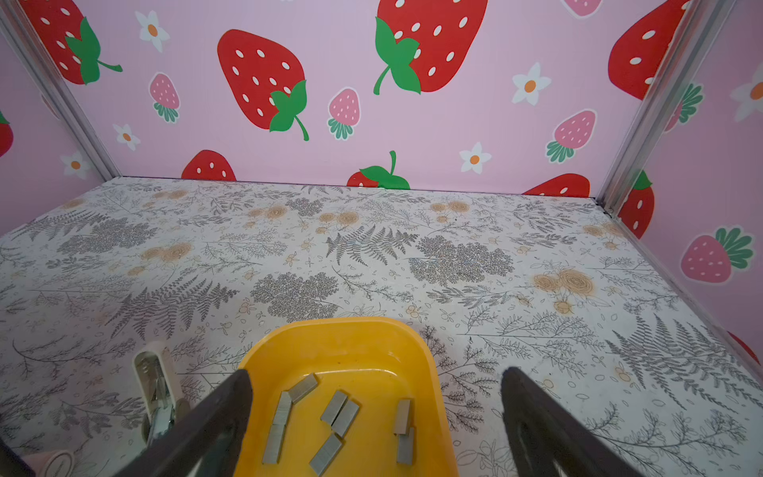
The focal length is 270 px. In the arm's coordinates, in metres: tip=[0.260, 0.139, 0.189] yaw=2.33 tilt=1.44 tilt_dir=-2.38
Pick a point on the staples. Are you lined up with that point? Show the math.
Staples: at (334, 412)
Where the gripper would land if it went straight down: below the image
Gap right in the image ~ -0.043 m
Gap up in the image ~ 0.065 m
Image right, in the arm's axes = (cos(yaw), sin(yaw)) = (cos(2.33), sin(2.33)) = (-0.688, 0.725)
Image up, in the arm's axes = (-sin(yaw), cos(yaw)) = (-0.725, -0.688)
Move = gap right * image right + gap up * image up = -0.043 * (-0.688, 0.725) + 0.065 * (-0.725, -0.688) = (-0.018, -0.076) m
New position = tip + move = (0.260, 0.139) + (-0.018, -0.076) = (0.242, 0.063) m
Length of the move = sqrt((-0.018)**2 + (-0.076)**2) = 0.078 m
Lined up (within 0.02 m)? 0.078 >= 0.02, so no
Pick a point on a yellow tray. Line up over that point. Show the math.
Yellow tray: at (343, 326)
Where the gripper would land if it went straight down: below the image
Gap right in the image ~ -0.033 m
Gap up in the image ~ 0.112 m
Image right, in the arm's axes = (cos(yaw), sin(yaw)) = (cos(2.33), sin(2.33)) = (-0.688, 0.725)
Image up, in the arm's axes = (-sin(yaw), cos(yaw)) = (-0.725, -0.688)
Move = gap right * image right + gap up * image up = -0.033 * (-0.688, 0.725) + 0.112 * (-0.725, -0.688) = (-0.058, -0.101) m
New position = tip + move = (0.260, 0.139) + (-0.058, -0.101) = (0.202, 0.038) m
Length of the move = sqrt((-0.058)**2 + (-0.101)**2) = 0.116 m
Lined up to begin with (within 0.02 m)? 0.116 >= 0.02, so no
